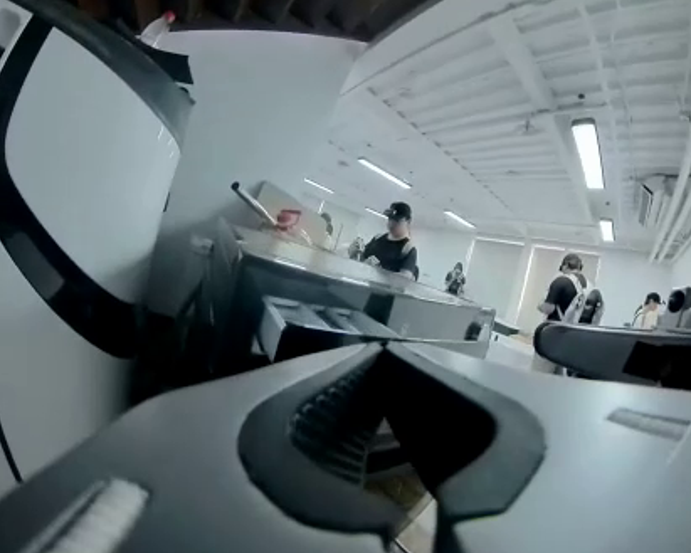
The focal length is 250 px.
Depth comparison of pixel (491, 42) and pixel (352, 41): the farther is pixel (352, 41).
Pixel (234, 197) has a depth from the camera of 1.5 m.
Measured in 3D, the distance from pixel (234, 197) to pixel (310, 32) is 1.3 m.
